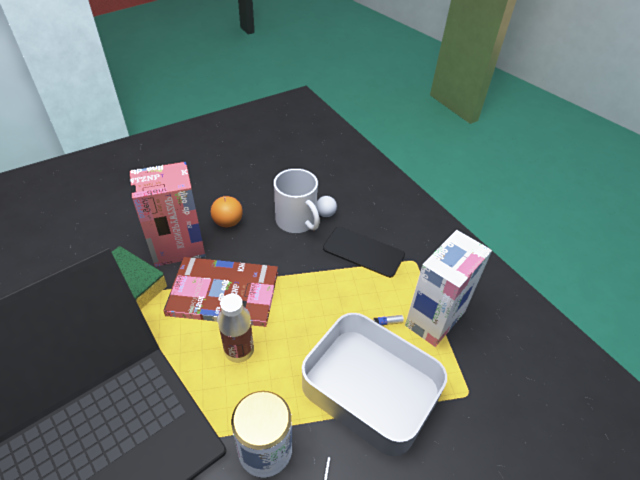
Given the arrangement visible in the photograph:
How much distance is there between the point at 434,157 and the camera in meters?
2.626

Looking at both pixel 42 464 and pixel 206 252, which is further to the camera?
pixel 206 252

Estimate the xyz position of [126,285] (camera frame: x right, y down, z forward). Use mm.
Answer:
(-283, 67, 712)

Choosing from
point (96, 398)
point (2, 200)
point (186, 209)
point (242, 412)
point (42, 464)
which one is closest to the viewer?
point (242, 412)

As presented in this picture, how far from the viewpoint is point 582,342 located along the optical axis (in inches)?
32.11

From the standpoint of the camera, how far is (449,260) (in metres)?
0.712

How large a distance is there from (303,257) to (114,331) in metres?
0.355

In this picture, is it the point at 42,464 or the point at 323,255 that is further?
the point at 323,255

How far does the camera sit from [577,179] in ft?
8.334

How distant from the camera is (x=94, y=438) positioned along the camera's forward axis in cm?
66.8

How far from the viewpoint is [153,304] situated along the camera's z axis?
83.7 centimetres

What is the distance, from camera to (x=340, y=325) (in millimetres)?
779

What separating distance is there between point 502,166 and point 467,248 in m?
2.049

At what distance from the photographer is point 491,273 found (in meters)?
0.911

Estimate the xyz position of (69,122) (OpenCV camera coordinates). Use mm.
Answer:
(-1166, -547, 2266)

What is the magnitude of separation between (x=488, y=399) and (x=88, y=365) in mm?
596

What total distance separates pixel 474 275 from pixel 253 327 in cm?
36.4
